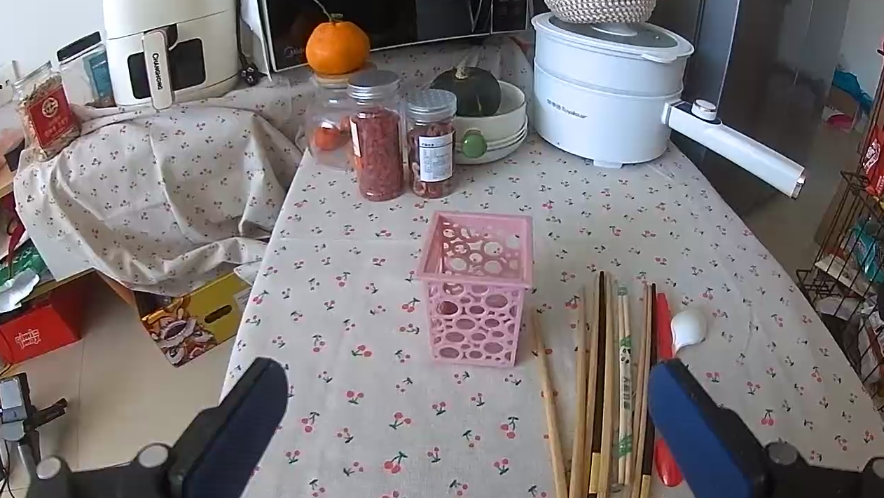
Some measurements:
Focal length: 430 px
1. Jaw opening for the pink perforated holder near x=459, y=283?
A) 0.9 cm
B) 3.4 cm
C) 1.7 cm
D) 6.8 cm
D
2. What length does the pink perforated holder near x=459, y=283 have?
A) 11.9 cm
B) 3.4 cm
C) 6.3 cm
A
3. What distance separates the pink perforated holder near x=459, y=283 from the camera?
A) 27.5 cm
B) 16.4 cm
A
